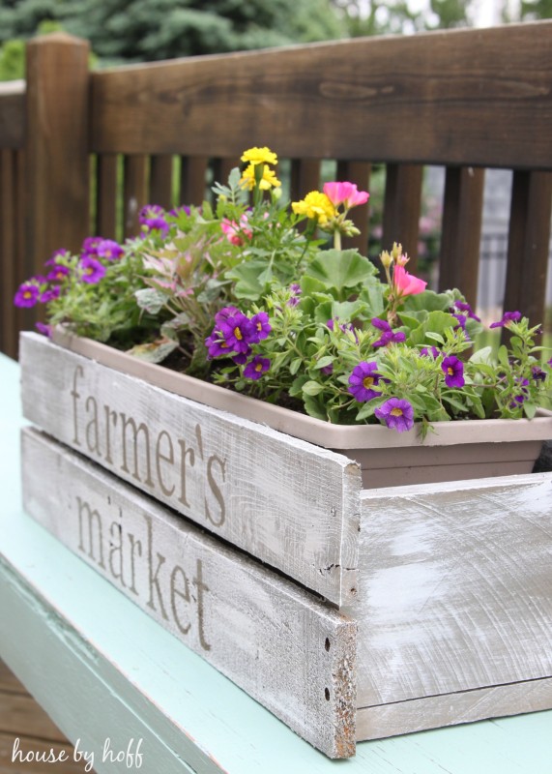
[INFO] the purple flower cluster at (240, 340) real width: 0.2 ft
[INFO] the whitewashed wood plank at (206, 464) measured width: 0.3 ft
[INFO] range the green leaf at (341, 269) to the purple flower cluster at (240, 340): 0.4 ft
